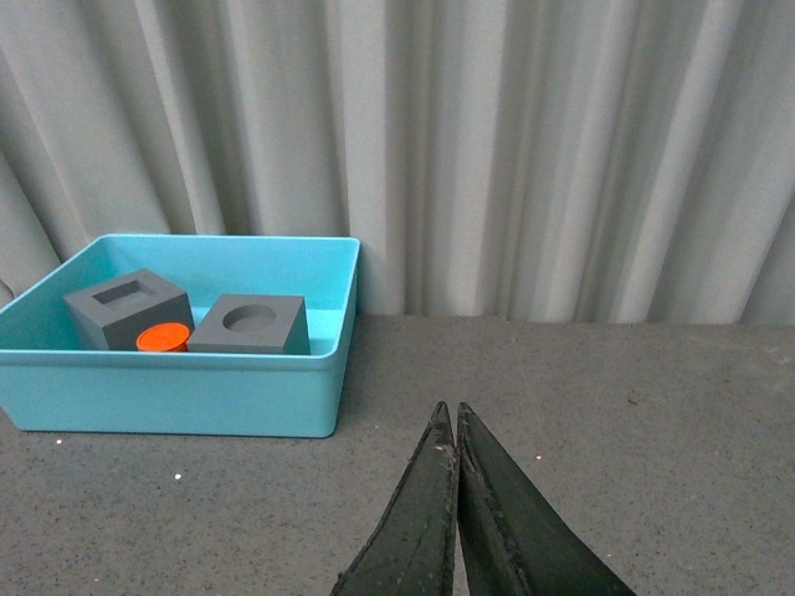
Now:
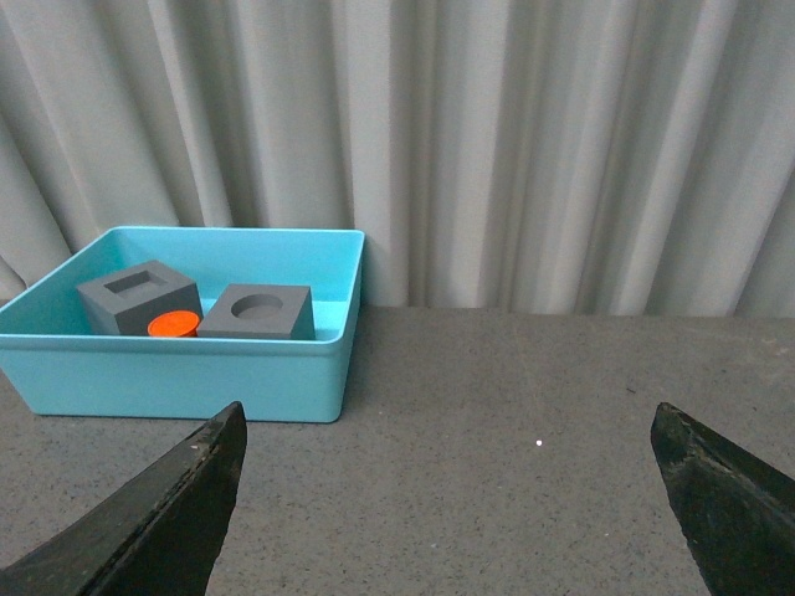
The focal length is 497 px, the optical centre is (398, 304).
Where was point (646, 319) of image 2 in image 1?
[647, 327]
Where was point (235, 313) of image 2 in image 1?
[227, 325]
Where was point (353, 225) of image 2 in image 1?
[348, 231]
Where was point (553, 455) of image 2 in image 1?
[553, 470]
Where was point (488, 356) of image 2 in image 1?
[487, 367]
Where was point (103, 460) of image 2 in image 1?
[90, 478]
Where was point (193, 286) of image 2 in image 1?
[184, 296]
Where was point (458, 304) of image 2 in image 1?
[456, 312]
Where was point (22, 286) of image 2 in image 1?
[10, 296]
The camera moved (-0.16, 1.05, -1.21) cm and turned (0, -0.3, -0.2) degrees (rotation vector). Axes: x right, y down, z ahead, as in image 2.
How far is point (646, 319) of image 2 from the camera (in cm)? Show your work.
Same point in image 1: (647, 327)
Lens distortion: small
Without the rotation = (647, 327) rotated by (0, 0.3, 0.2) degrees = (650, 328)
Disparity in y = 328 - 319 = 9 px, too small to triangulate
Depth ≈ 63.2 cm
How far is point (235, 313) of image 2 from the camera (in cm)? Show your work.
Same point in image 1: (227, 325)
Lens distortion: small
Without the rotation = (227, 325) rotated by (0, 0.3, 0.2) degrees = (230, 324)
Disparity in y = 324 - 313 = 11 px
Pixels from centre = 324 - 304 = 20 px
Depth = (focal length × move down - pixels from centre × move ahead) / disparity = (497 × 1.05 - 20 × (-1.21)) / 11 = (521.85 - (-24.2)) / 11 = 546.05 / 11 = 49.6 cm
